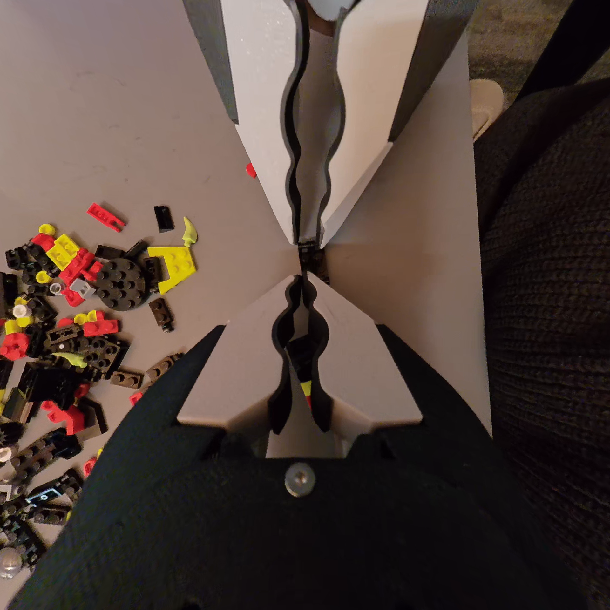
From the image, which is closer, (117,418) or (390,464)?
(390,464)

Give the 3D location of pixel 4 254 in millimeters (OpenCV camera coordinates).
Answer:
(-189, -32, 162)

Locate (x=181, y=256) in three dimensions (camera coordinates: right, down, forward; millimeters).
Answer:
(-76, -30, 158)

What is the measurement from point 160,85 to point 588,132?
259 millimetres

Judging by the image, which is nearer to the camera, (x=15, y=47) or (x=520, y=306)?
(x=520, y=306)

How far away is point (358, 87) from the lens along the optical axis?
0.09 meters

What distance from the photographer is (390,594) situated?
0.123 ft

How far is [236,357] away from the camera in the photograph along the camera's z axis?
0.08m

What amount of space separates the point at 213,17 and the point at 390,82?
0.205 feet

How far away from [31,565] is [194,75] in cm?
30.9

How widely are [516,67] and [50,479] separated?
5.368 ft

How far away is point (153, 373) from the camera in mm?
150

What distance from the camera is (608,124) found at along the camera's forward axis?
5.09 inches

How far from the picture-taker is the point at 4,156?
0.557 ft

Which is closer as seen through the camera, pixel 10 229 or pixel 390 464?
pixel 390 464

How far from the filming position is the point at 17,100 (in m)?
0.17

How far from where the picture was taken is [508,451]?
0.454 ft

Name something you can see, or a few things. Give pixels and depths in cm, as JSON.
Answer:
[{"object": "grey table", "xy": [115, 115], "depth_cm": 17.4}]
